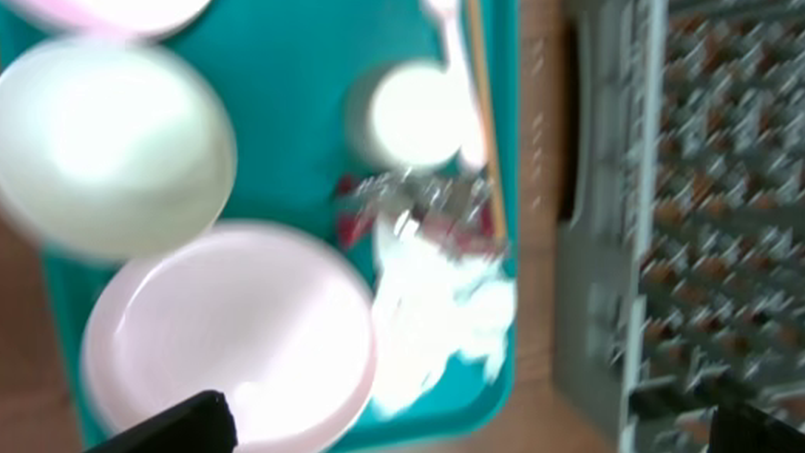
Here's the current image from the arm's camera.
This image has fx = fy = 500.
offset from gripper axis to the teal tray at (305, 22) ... 10.7 centimeters to the left, 5.7 centimeters up
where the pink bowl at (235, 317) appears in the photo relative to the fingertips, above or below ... above
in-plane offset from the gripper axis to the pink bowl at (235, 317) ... 16.5 centimeters to the left, 12.9 centimeters down
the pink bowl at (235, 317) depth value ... 34.9 centimeters
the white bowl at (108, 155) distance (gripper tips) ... 31.1 centimeters
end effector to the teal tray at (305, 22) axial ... 27.9 centimeters
